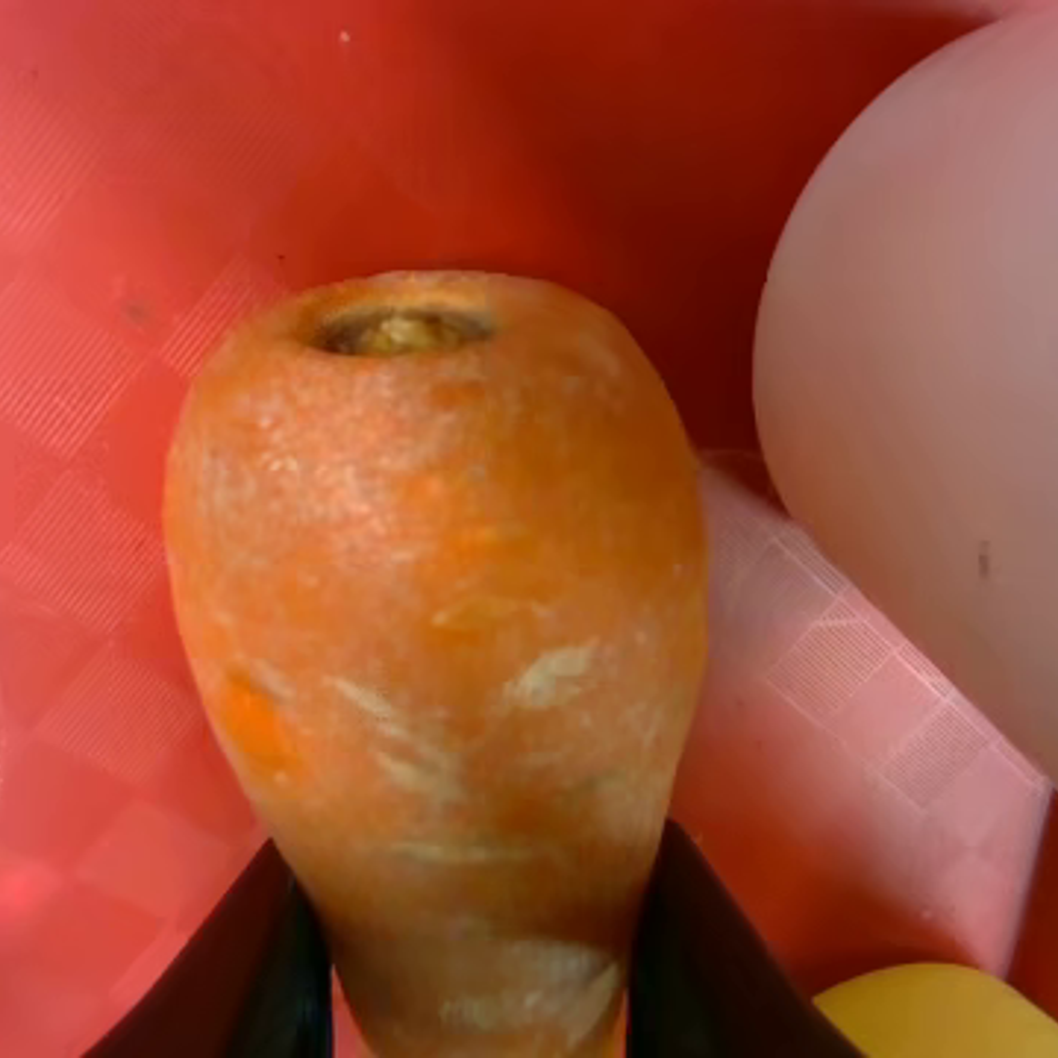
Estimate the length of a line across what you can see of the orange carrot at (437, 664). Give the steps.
True size ≈ 3.8 cm
Edges: (192, 664), (700, 664)
Size in the image = 700 - 192 = 508 px
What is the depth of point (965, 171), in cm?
6.4
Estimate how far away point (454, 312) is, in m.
0.071
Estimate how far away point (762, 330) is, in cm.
9.3
